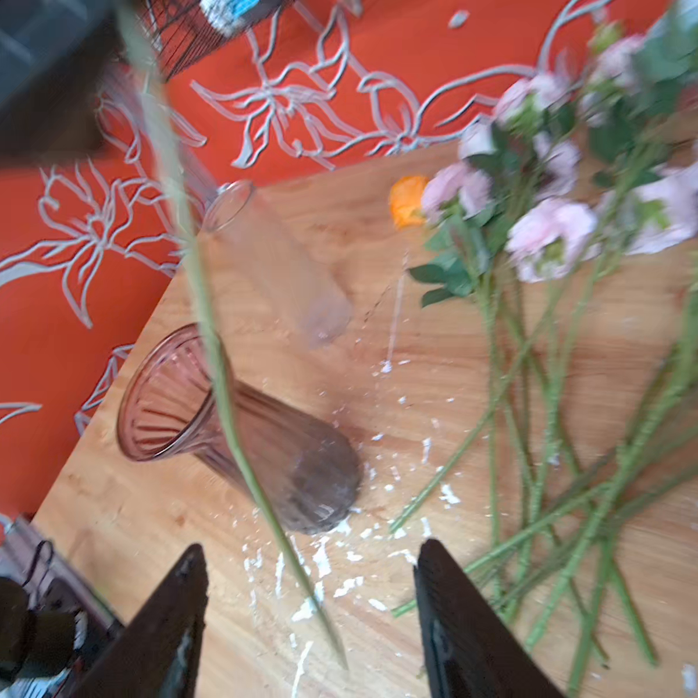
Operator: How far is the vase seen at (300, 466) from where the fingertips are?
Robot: 239 millimetres
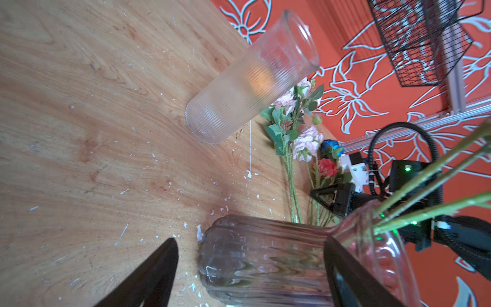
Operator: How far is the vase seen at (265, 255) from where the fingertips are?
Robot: 94 millimetres
